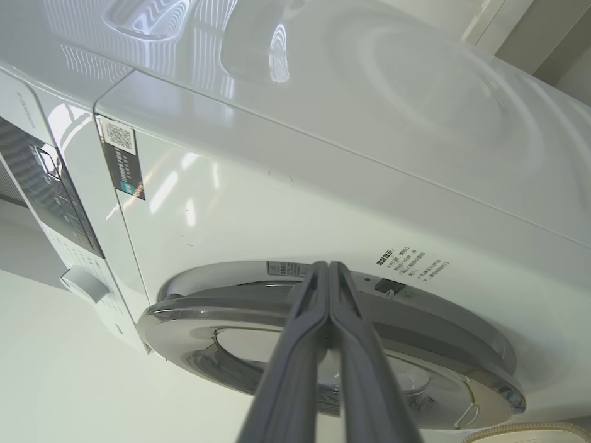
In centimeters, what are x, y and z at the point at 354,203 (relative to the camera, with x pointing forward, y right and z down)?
(18.1, 3.5, -1.1)

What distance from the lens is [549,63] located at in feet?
2.267

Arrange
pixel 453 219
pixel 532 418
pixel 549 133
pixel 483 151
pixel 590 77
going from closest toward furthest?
pixel 453 219 → pixel 483 151 → pixel 549 133 → pixel 532 418 → pixel 590 77

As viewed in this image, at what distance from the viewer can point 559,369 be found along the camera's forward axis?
273 mm

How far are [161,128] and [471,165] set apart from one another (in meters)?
0.220

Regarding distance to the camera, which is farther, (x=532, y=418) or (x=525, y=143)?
(x=532, y=418)

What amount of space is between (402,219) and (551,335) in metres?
0.175

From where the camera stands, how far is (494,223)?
202mm

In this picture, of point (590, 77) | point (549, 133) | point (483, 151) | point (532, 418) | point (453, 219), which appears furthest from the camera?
point (590, 77)

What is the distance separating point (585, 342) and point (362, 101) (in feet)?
0.885

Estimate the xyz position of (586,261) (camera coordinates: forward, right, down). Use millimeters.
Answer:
(208, 215, 30)

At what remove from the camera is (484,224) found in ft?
0.655

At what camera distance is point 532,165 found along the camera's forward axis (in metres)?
0.258

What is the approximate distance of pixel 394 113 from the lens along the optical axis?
0.244 m

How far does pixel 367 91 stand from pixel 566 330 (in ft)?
0.816

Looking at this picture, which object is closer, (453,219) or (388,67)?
(453,219)

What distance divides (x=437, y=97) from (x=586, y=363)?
283 mm

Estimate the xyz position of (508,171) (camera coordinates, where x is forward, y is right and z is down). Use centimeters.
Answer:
(24.1, 17.6, -4.1)

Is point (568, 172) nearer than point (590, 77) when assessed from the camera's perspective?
Yes

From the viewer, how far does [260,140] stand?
192 millimetres

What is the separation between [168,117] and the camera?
185 millimetres

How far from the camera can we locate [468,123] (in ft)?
0.878

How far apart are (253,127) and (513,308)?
0.732 ft
